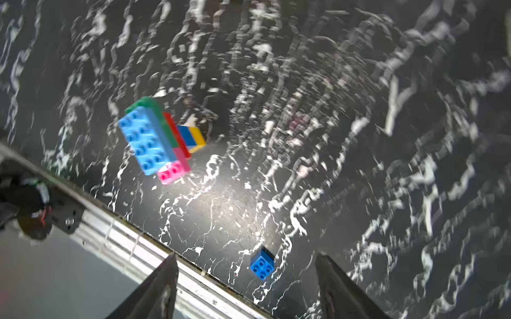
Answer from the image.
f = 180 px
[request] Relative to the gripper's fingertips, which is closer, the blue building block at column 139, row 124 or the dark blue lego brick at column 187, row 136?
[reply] blue building block
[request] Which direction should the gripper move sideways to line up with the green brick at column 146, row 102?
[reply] left
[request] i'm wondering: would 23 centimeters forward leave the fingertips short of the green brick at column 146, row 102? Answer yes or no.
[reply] no
